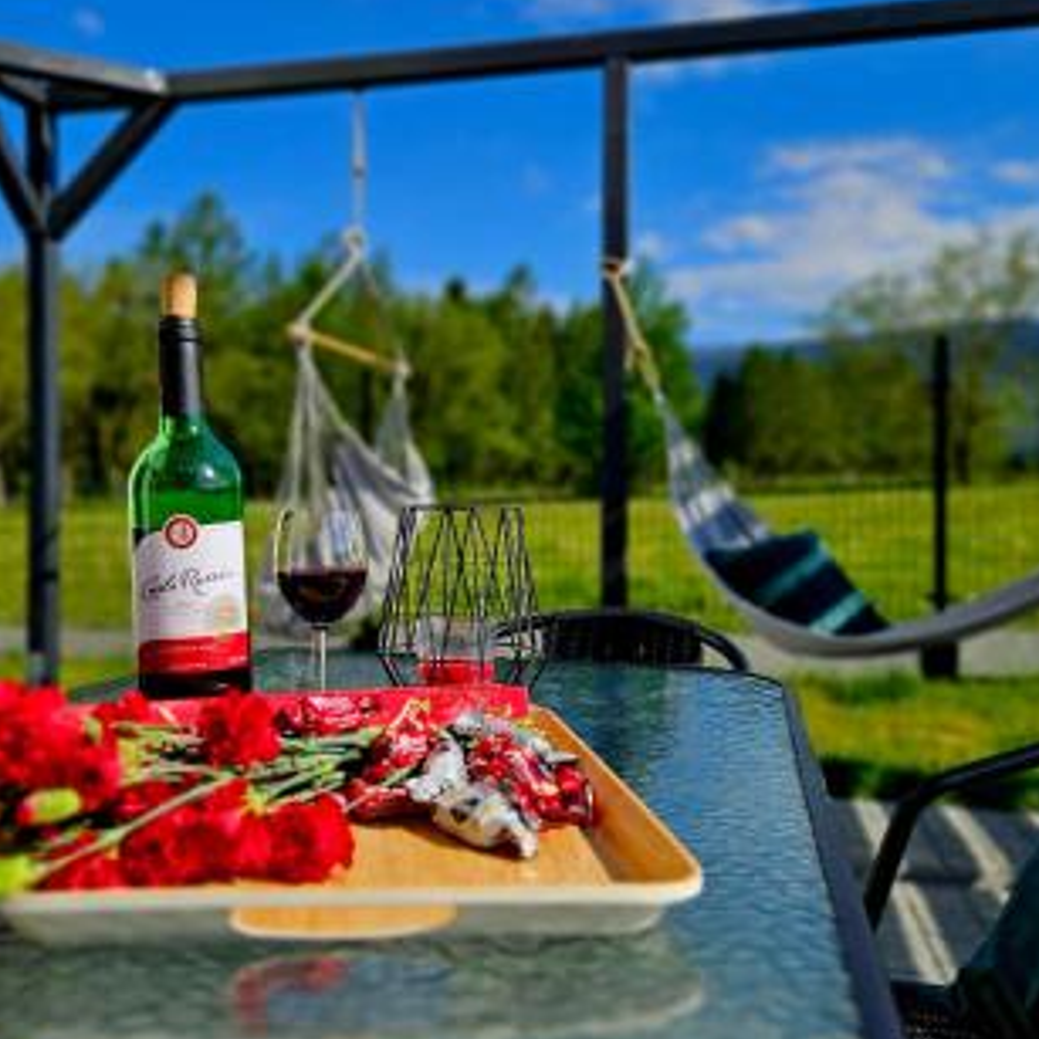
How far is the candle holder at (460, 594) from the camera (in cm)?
106.2
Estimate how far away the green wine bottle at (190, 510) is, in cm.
96.2
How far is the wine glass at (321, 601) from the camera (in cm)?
113.2
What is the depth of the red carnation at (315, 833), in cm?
58.8
